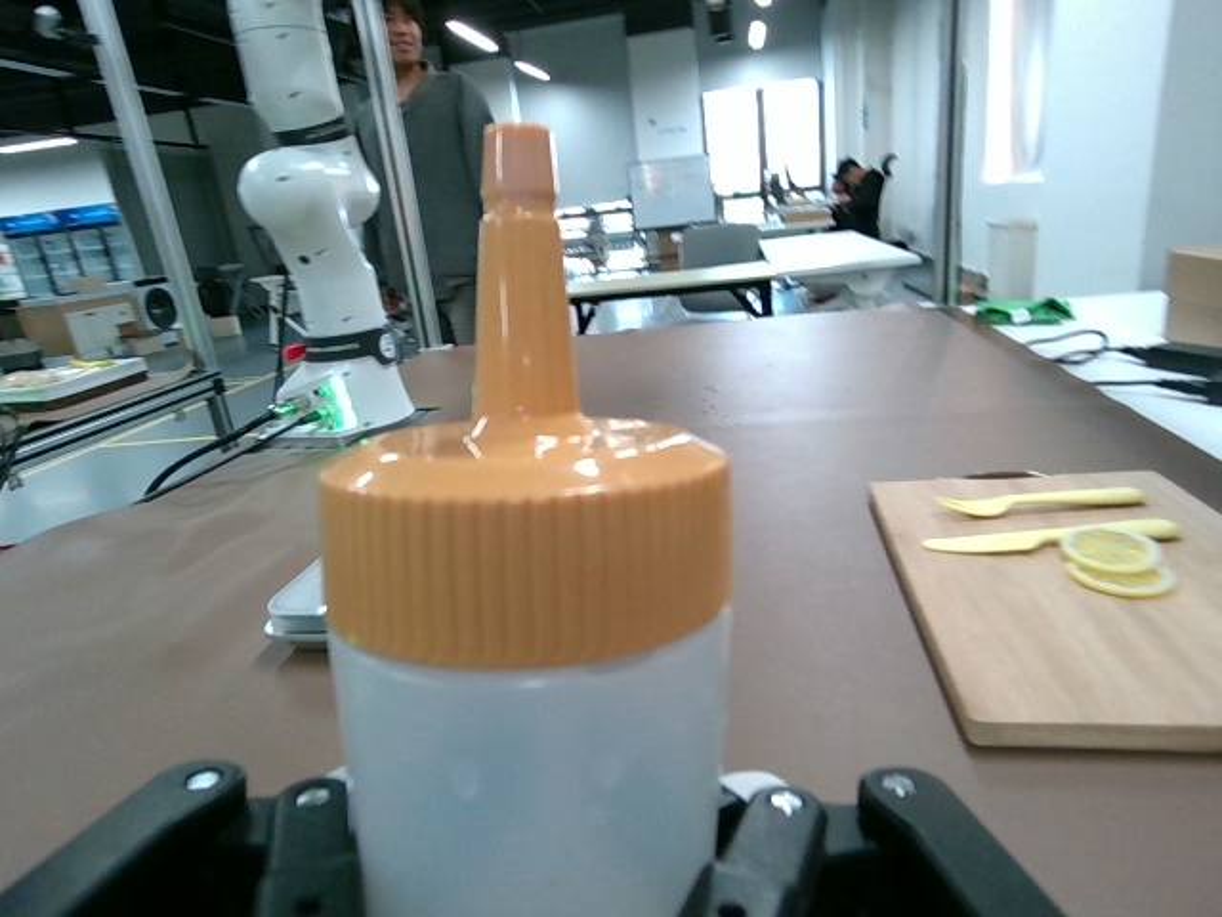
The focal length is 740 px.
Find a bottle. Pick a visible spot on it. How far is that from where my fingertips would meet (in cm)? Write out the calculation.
Where the fingertips would meet: at (567, 731), depth: about 16.4 cm
Bottle: at (526, 631), depth: about 7.8 cm
Forward = object depth - fingertip depth = 7.8 - 16.4 = -8.6 cm
Right of the fingertips: about 0.1 cm
Down from the fingertips: about -4.2 cm
Straight-line distance = sqrt(forward^2 + right^2 + down^2) = sqrt((-8.6)^2 + 0.1^2 + (-4.2)^2) = 9.6 cm
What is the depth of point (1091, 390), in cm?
91.4
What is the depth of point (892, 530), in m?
0.58
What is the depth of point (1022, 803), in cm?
33.9
